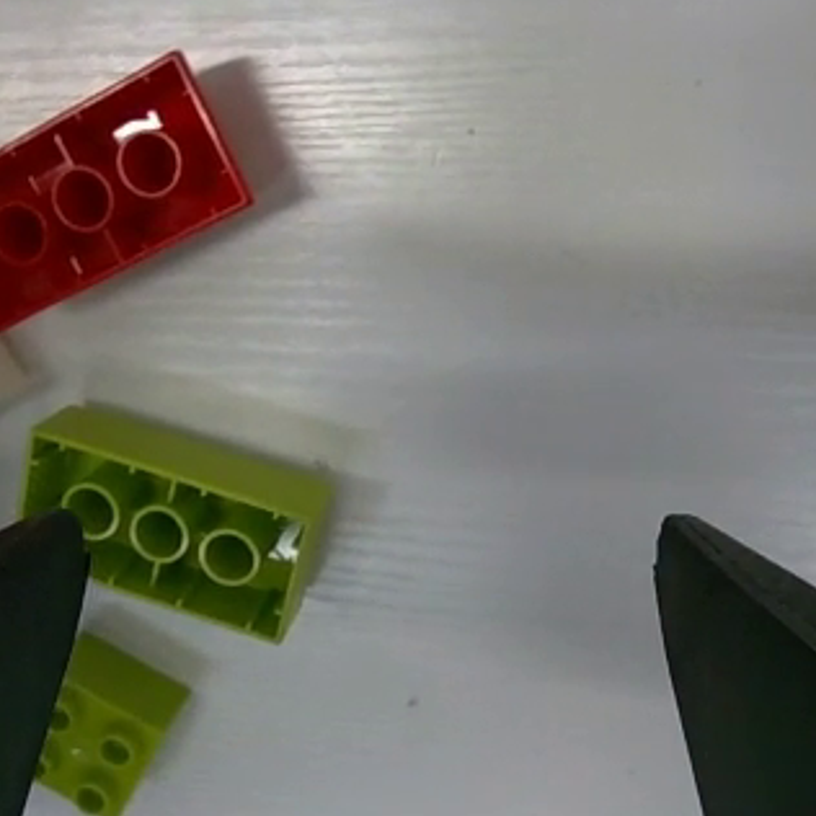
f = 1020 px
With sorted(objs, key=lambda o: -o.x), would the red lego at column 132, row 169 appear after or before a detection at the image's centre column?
After
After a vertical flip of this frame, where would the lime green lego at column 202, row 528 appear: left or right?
Left
